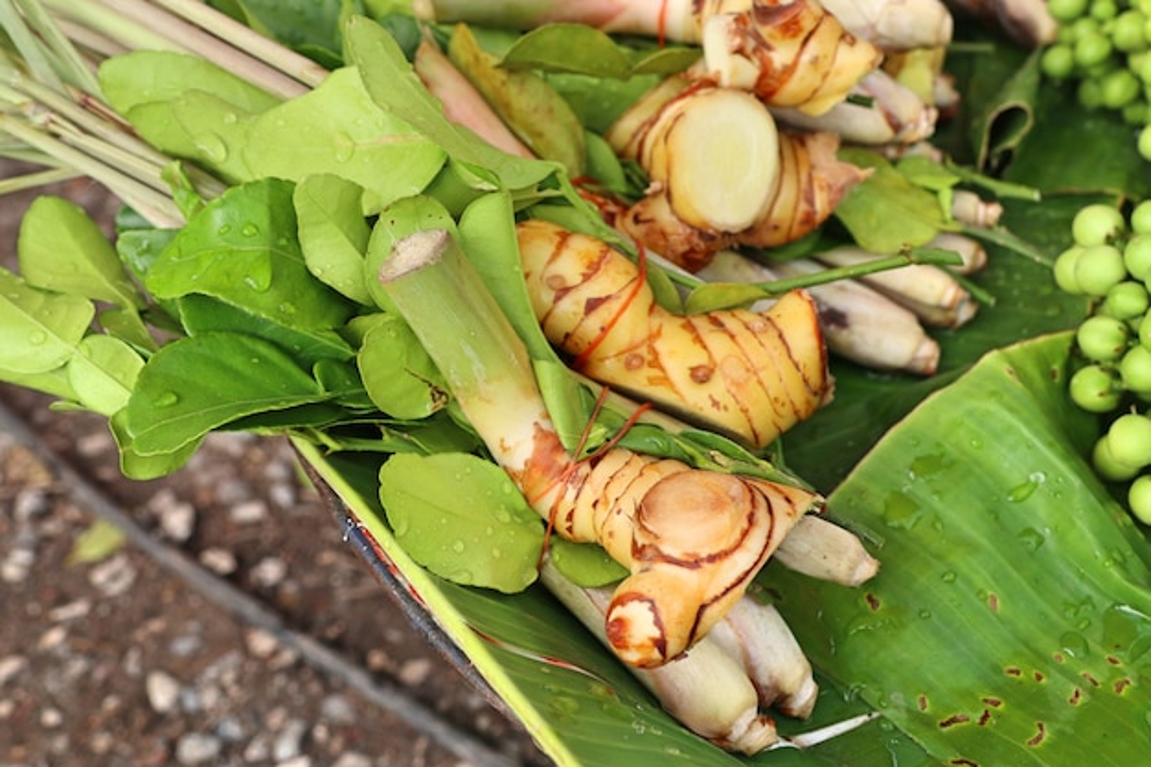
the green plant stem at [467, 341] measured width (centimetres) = 2.2
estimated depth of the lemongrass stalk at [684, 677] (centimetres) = 50.3
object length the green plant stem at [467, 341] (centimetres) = 6.4
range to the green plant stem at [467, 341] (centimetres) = 50.1
